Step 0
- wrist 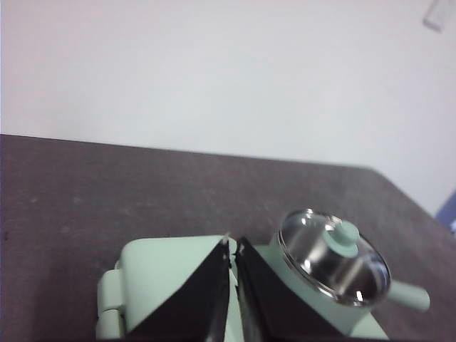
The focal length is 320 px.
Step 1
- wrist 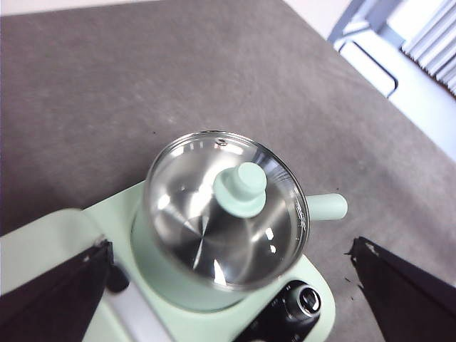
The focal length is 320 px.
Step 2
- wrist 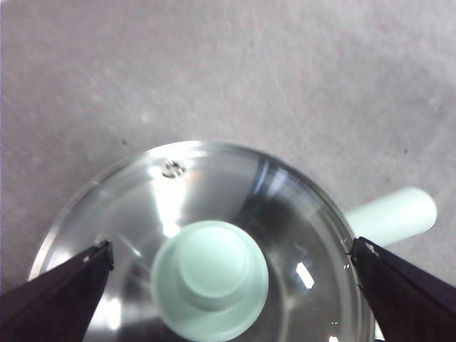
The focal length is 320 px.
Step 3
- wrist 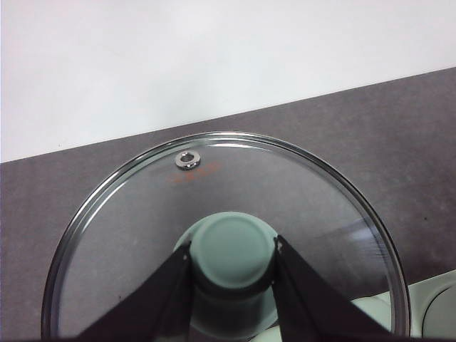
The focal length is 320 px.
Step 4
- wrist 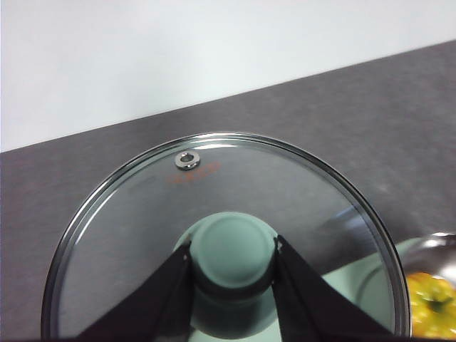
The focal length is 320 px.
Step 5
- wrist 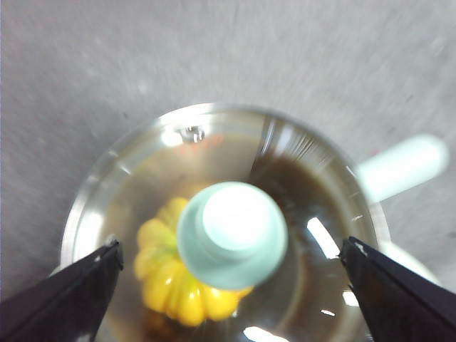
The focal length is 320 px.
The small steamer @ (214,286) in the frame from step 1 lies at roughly 0.249 meters from the camera.
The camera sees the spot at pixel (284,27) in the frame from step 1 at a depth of 0.823 meters.
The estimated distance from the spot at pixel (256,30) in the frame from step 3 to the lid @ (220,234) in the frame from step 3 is 0.452 meters.
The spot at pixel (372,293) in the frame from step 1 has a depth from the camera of 0.106 meters.
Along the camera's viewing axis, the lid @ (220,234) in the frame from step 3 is 0.111 meters out.
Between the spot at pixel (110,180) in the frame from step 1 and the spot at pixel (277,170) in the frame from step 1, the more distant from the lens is the spot at pixel (110,180) in the frame from step 1.
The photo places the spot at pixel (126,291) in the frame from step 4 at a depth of 0.152 meters.
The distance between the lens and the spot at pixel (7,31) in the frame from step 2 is 0.411 meters.
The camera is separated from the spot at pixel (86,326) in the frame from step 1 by 0.105 meters.
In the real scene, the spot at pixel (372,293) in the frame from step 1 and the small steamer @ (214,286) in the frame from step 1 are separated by 0.162 meters, point to point.
